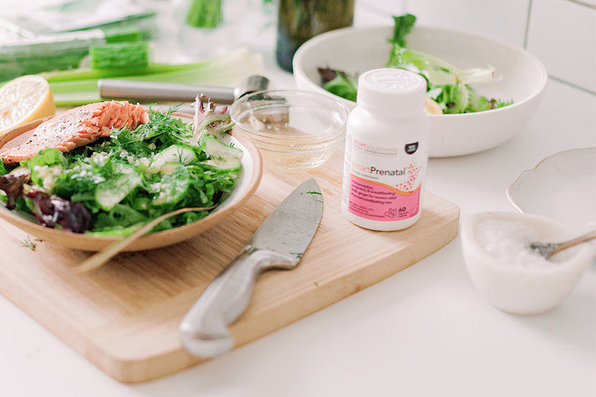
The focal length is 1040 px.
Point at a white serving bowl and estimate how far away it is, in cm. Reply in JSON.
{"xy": [455, 51], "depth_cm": 100.9}
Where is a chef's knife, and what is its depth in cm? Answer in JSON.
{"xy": [247, 267], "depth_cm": 72.1}
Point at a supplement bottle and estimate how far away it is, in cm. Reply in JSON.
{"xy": [385, 150], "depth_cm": 73.8}
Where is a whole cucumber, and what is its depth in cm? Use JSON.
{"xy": [3, 59], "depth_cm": 104.3}
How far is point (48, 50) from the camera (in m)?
1.056
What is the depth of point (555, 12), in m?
0.994
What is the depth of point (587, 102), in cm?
98.9
